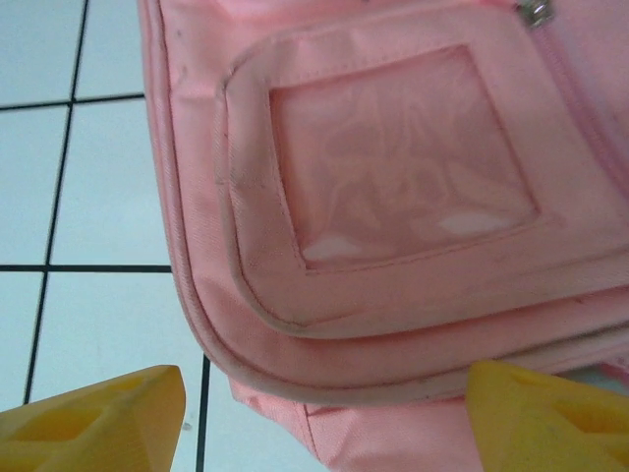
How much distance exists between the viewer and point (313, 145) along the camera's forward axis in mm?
133

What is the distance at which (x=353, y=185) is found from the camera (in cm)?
12.8

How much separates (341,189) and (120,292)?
0.14 meters

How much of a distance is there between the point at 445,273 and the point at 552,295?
28 millimetres

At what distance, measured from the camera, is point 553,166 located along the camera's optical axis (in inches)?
4.71

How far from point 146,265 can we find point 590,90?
0.20m

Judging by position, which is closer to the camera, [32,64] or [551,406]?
[551,406]

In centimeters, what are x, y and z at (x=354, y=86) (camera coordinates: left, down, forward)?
(-1.4, -5.5, 13.8)

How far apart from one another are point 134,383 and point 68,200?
180 millimetres

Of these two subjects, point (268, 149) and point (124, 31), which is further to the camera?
point (124, 31)

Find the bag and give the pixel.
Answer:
[393,324]

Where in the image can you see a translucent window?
(403, 157)

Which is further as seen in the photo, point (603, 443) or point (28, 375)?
point (28, 375)

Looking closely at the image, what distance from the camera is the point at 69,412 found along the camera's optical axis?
0.07 m

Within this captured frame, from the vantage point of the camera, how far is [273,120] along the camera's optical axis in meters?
0.13

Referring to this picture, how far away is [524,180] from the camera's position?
0.397 feet

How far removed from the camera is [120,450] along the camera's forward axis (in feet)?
0.22

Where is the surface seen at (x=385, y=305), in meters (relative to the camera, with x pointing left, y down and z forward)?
(-0.020, 0.018, 0.110)

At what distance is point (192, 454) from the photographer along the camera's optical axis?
0.18m
